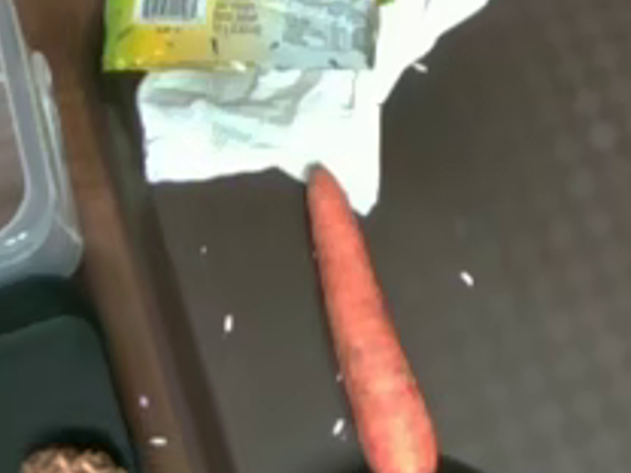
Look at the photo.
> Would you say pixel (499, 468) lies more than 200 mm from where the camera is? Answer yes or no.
Yes.
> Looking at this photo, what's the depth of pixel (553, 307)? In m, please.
Somewhere near 0.414 m.
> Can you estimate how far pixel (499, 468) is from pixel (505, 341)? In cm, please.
Roughly 5.1 cm in a straight line.
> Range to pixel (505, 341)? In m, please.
About 0.411 m from the camera.
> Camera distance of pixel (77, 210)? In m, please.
Around 0.428 m.
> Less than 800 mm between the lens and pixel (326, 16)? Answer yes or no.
Yes.
